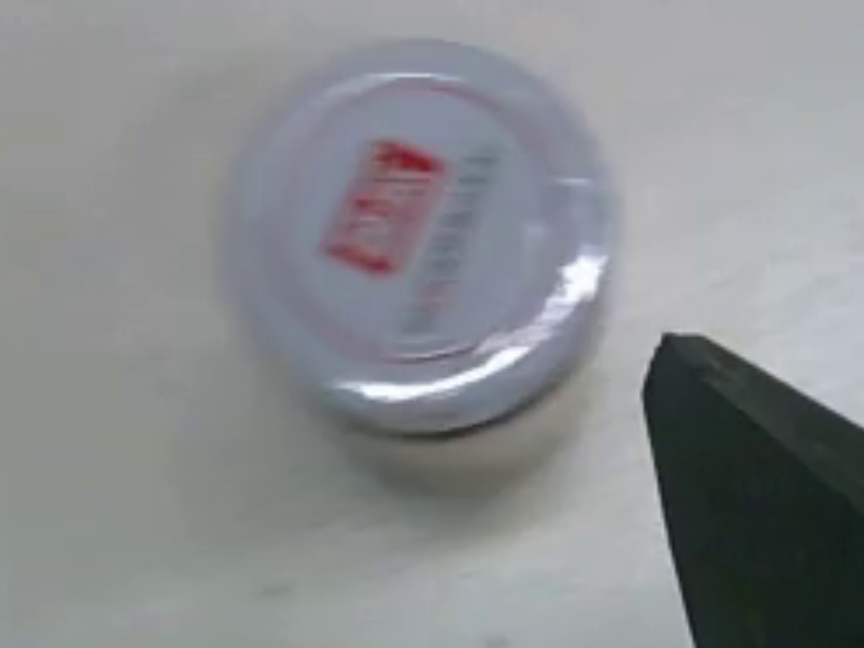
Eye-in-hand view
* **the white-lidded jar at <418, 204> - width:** 61 mm
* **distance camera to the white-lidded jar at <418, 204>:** 213 mm
